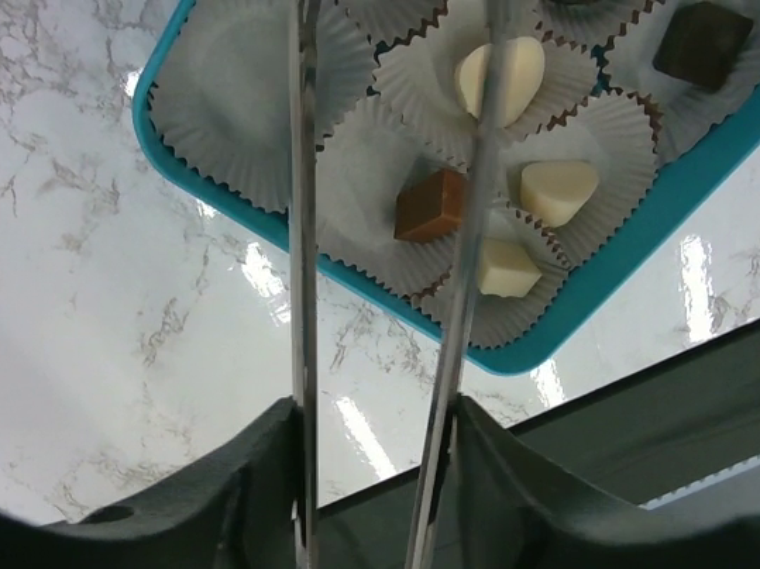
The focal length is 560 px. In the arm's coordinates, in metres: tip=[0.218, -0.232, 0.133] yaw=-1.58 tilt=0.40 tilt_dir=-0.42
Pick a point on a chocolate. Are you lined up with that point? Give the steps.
Chocolate: at (430, 206)
Spot straight below the gripper: (331, 250)
Offset right in the image ~ 0.038 m
Offset up in the image ~ 0.027 m
Image right, in the arm's axes = (cos(yaw), sin(yaw)) = (cos(-1.58), sin(-1.58)) = (-0.009, -1.000)
Image up, in the arm's axes = (-sin(yaw), cos(yaw)) = (1.000, -0.009)
Move = offset right * image right + offset up * image up = 0.038 * (-0.009, -1.000) + 0.027 * (1.000, -0.009) = (0.027, -0.038) m
Target = tip + move = (0.218, -0.232) + (0.027, -0.038) = (0.245, -0.270) m
Distance to move = sqrt(0.027**2 + (-0.038)**2) = 0.047 m
Lined up (within 0.02 m)? 0.047 >= 0.02, so no
